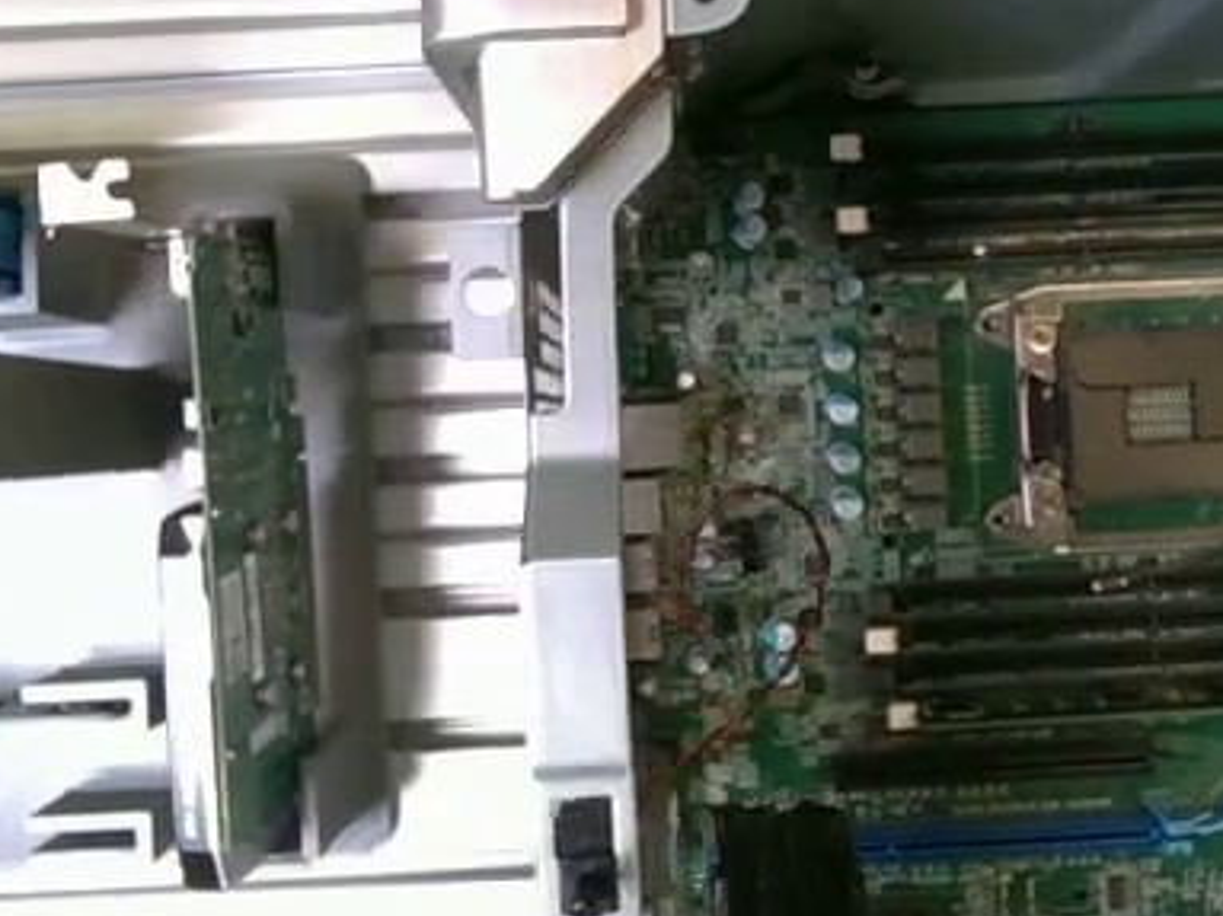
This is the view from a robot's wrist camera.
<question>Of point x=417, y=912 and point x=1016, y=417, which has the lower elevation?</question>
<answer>Point x=417, y=912</answer>
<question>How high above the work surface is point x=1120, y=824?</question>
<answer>Approximately 2.2 cm</answer>
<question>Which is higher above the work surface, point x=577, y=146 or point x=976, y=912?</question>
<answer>Point x=577, y=146</answer>
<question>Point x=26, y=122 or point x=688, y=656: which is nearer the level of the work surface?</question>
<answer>Point x=26, y=122</answer>
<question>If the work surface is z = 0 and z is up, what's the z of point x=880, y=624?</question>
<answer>Approximately 3.3 cm</answer>
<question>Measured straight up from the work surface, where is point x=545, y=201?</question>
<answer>Approximately 15.7 cm</answer>
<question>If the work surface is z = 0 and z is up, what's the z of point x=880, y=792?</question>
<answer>Approximately 1.9 cm</answer>
